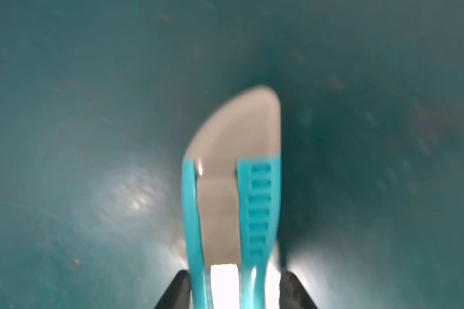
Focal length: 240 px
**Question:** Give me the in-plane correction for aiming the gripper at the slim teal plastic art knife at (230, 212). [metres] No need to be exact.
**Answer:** 0.00 m to the left / 0.04 m up.

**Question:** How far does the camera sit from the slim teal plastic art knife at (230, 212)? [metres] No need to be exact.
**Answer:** 0.08 m.

